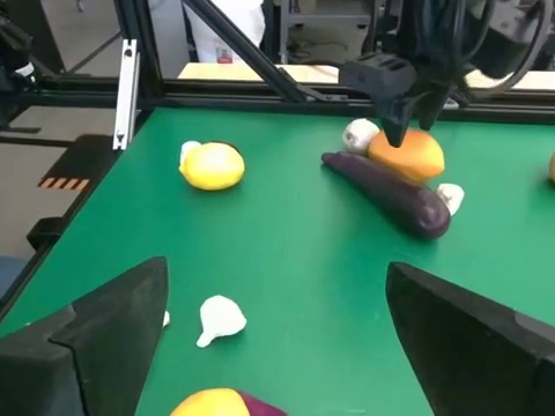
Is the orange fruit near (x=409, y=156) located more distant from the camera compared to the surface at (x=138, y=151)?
no

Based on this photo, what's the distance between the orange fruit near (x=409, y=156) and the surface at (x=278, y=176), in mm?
145

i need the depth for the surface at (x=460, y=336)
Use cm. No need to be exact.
8

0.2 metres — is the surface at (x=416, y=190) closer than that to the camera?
no

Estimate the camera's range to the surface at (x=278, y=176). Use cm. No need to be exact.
45

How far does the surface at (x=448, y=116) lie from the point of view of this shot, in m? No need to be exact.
0.54

